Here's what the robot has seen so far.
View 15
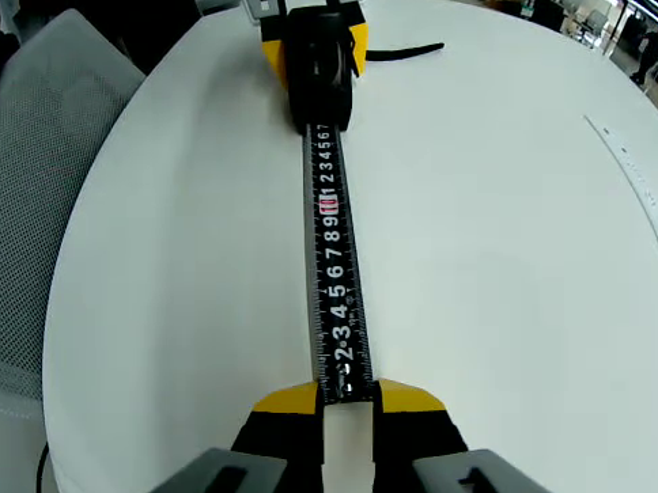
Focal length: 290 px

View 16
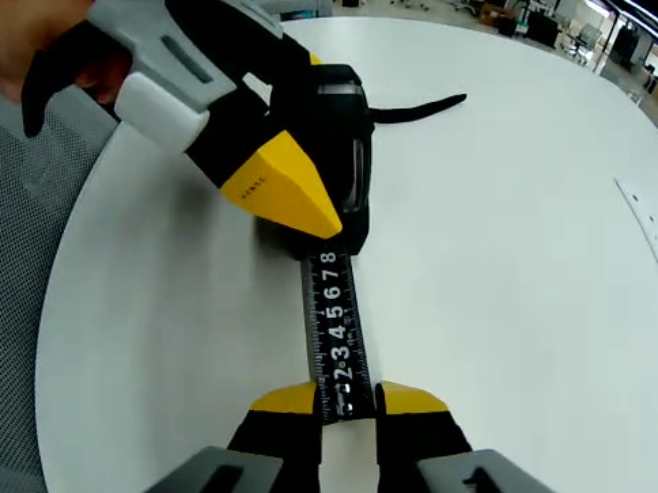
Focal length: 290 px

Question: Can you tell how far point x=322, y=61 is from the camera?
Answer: 29.3 centimeters

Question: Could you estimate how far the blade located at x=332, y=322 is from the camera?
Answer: 12.1 centimeters

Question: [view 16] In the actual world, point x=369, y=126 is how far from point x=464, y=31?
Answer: 54.0 centimeters

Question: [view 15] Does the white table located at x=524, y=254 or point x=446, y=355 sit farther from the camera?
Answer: the white table located at x=524, y=254

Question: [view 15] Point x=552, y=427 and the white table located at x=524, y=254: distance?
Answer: 11.1 centimeters

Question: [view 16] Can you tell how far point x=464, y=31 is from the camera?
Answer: 40.7 centimeters

